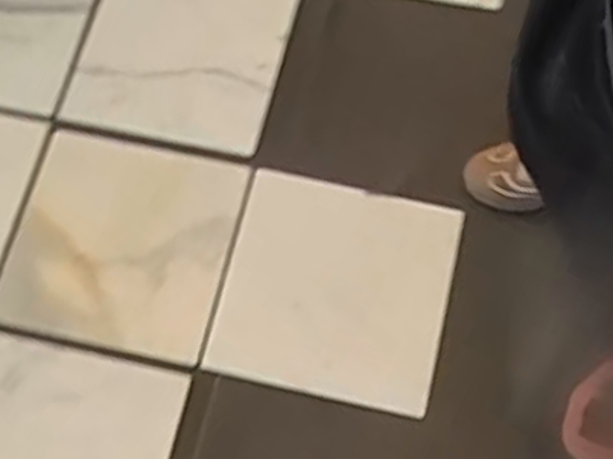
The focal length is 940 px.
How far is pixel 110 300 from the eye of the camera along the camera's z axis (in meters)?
1.38

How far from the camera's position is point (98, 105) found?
1551 mm

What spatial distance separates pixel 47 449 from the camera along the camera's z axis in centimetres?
129.2

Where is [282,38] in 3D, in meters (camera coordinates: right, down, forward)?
(-0.040, -0.311, 1.554)

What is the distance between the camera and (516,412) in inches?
52.40

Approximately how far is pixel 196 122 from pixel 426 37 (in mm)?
392

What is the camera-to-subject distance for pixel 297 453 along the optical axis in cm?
129.8

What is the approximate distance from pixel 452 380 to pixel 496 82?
18.65 inches

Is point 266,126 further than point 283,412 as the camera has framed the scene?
Yes

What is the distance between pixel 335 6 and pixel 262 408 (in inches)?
26.62

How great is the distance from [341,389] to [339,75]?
51.0 centimetres

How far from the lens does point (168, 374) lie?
4.350 ft

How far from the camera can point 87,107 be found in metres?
1.55

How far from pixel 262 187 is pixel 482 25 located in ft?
1.44

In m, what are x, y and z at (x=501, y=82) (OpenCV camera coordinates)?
(0.303, -0.228, 1.481)

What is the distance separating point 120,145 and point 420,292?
21.02 inches

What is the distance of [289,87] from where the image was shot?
152.3 cm

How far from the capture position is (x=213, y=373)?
1.33 meters

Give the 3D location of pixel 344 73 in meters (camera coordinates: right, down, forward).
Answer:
(0.061, -0.248, 1.516)

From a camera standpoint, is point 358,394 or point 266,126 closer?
point 358,394

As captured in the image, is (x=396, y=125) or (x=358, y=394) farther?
(x=396, y=125)
